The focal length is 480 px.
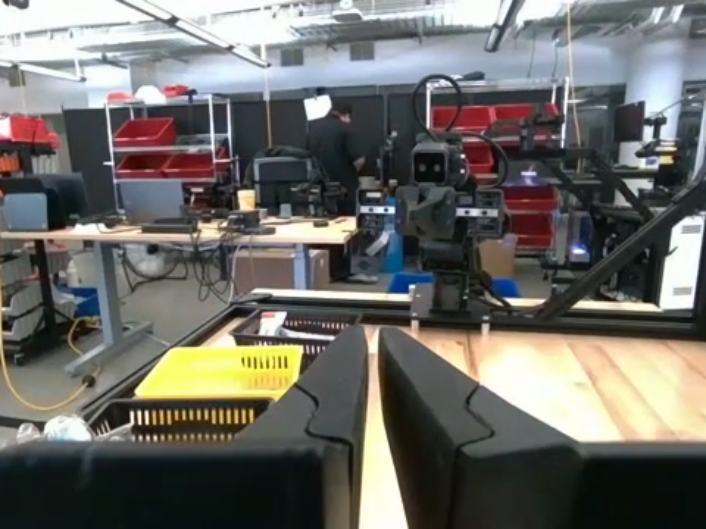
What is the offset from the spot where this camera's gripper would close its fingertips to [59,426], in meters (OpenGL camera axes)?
(-0.198, -0.087, -0.192)

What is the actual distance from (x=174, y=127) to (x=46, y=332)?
2.29m

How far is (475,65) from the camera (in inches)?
179.29

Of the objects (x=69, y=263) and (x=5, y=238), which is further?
(x=69, y=263)

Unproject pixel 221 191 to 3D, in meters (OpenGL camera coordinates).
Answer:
(-0.752, 0.414, -2.684)

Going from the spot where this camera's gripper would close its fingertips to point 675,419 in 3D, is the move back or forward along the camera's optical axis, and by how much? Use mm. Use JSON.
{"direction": "forward", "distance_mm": 383}

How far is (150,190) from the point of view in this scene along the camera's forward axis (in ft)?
8.18

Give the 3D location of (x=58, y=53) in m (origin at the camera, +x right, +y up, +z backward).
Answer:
(-2.879, 2.060, -4.493)

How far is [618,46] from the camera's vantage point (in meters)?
4.26

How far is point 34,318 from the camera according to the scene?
8.936 feet

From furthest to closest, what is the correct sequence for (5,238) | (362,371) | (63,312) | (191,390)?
(63,312) > (5,238) > (191,390) > (362,371)

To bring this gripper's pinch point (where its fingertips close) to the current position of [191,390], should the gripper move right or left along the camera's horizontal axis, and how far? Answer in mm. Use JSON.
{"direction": "left", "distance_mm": 182}

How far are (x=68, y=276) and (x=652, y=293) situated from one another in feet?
11.73

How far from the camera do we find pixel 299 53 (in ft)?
15.22

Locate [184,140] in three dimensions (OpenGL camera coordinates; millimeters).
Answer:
(-1536, 1130, -4267)

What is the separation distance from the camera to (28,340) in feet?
8.82

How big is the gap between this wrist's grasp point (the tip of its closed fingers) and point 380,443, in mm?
377

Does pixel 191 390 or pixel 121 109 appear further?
pixel 121 109

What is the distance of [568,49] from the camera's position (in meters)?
4.30

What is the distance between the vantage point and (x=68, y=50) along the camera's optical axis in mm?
4484

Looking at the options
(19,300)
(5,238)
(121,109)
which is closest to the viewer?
(5,238)

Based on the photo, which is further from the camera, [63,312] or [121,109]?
[121,109]

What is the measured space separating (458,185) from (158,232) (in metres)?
1.88

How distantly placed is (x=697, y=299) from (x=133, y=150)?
14.464 ft

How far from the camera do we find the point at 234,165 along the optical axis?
4205 mm

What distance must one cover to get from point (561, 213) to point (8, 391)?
12.391ft

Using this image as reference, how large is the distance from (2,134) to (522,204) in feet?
11.37
